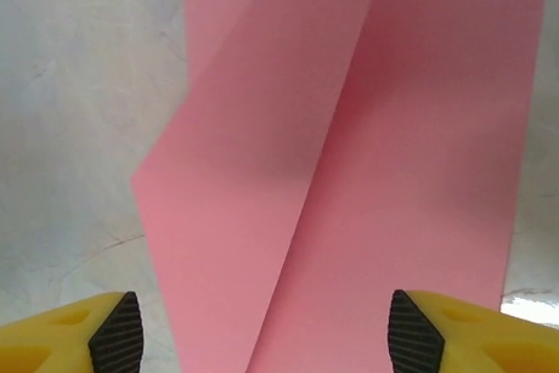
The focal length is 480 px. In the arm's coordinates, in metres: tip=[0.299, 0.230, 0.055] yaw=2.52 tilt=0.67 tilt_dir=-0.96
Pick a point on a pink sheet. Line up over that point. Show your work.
Pink sheet: at (360, 158)
Going straight down, the gripper lands at: (363, 232)
Gap right in the image ≈ -0.002 m
Gap up in the image ≈ 0.021 m
Image right, in the arm's axes = (cos(yaw), sin(yaw)) = (cos(2.52), sin(2.52)) = (-0.813, 0.582)
Image up, in the arm's axes = (-sin(yaw), cos(yaw)) = (-0.582, -0.813)
Move = gap right · image right + gap up · image up = -0.002 · (-0.813, 0.582) + 0.021 · (-0.582, -0.813) = (-0.011, -0.018) m
Target = tip + move = (0.299, 0.230) + (-0.011, -0.018) = (0.288, 0.212) m
Distance to move = √((-0.011)² + (-0.018)²) = 0.021 m
Lined up before the move (within 0.02 m)? 0.021 ≥ 0.02, so no
